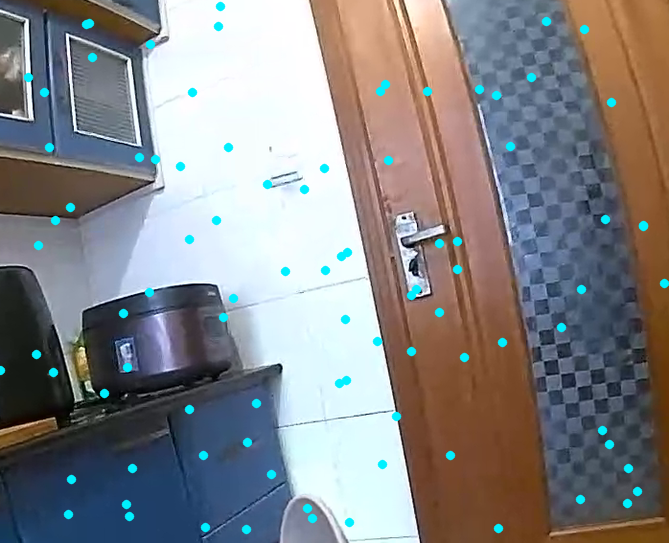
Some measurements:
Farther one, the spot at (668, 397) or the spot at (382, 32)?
the spot at (382, 32)
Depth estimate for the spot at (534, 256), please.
1.17 m
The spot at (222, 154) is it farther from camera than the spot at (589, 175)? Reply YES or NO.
YES
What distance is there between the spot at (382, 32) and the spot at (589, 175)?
0.55 m
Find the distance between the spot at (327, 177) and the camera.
1.33 m
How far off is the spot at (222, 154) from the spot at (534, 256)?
0.77 m
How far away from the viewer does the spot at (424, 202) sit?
1.24 m
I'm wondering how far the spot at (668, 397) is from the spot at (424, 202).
0.65 m
